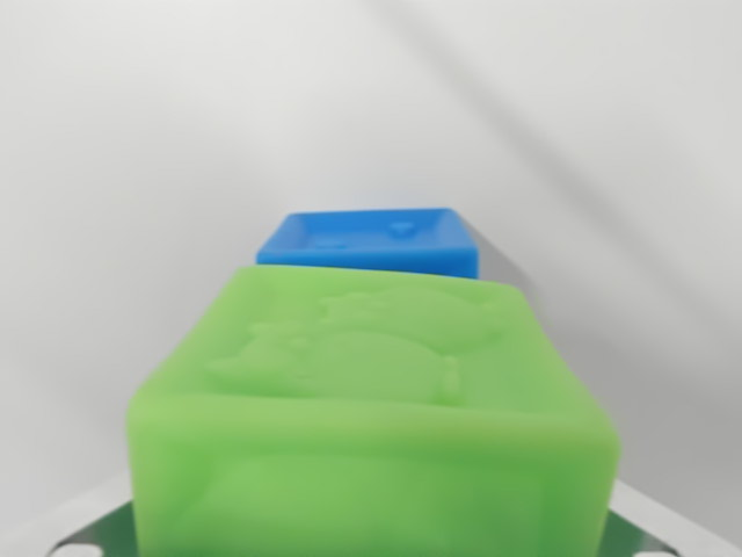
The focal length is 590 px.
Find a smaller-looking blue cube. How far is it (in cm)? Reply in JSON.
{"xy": [371, 241], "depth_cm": 15.2}
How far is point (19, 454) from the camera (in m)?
0.209
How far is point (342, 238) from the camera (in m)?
0.158
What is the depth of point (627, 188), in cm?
18.6
